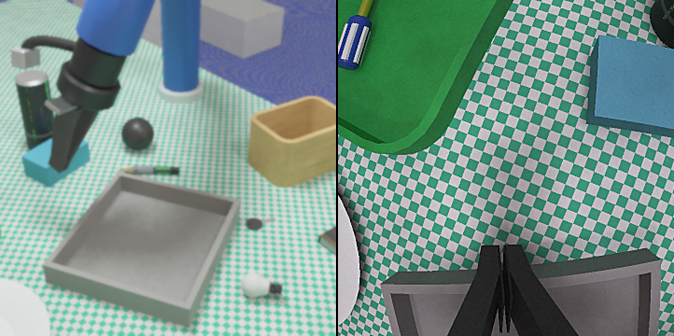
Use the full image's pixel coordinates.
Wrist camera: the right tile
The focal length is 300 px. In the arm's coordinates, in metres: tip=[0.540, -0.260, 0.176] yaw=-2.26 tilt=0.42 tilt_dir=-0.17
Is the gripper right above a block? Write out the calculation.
Block: pixel (653, 89)
Where the gripper would land: (518, 222)
Error right in the picture ≈ 0.093 m
Error up in the picture ≈ 0.093 m
Picture right, in the arm's axes = (cos(yaw), sin(yaw)) = (cos(-2.26), sin(-2.26)) = (-0.636, -0.772)
Picture up, in the arm's axes = (-sin(yaw), cos(yaw)) = (0.772, -0.636)
Move = error right × picture right + error up × picture up = 0.093 × (-0.636, -0.772) + 0.093 × (0.772, -0.636) = (0.013, -0.131) m
New position = tip + move = (0.540, -0.260) + (0.013, -0.131) = (0.553, -0.391) m
Length of the move = √(0.013² + (-0.131)²) = 0.132 m
Lined up (within 0.02 m)? 0.132 ≥ 0.02, so no
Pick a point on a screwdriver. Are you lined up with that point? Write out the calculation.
Screwdriver: pixel (354, 39)
Where the gripper would land: (518, 222)
Error right in the picture ≈ -0.138 m
Error up in the picture ≈ 0.153 m
Picture right, in the arm's axes = (cos(yaw), sin(yaw)) = (cos(-2.26), sin(-2.26)) = (-0.636, -0.772)
Picture up, in the arm's axes = (-sin(yaw), cos(yaw)) = (0.772, -0.636)
Move = error right × picture right + error up × picture up = -0.138 × (-0.636, -0.772) + 0.153 × (0.772, -0.636) = (0.206, 0.009) m
New position = tip + move = (0.540, -0.260) + (0.206, 0.009) = (0.746, -0.251) m
Length of the move = √(0.206² + 0.009²) = 0.206 m
Lined up (within 0.02 m)? 0.206 ≥ 0.02, so no
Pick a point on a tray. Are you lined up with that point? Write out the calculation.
Tray: pixel (387, 67)
Where the gripper would land: (518, 222)
Error right in the picture ≈ -0.115 m
Error up in the picture ≈ 0.130 m
Picture right, in the arm's axes = (cos(yaw), sin(yaw)) = (cos(-2.26), sin(-2.26)) = (-0.636, -0.772)
Picture up, in the arm's axes = (-sin(yaw), cos(yaw)) = (0.772, -0.636)
Move = error right × picture right + error up × picture up = -0.115 × (-0.636, -0.772) + 0.130 × (0.772, -0.636) = (0.174, 0.006) m
New position = tip + move = (0.540, -0.260) + (0.174, 0.006) = (0.714, -0.254) m
Length of the move = √(0.174² + 0.006²) = 0.174 m
Lined up (within 0.02 m)? 0.174 ≥ 0.02, so no
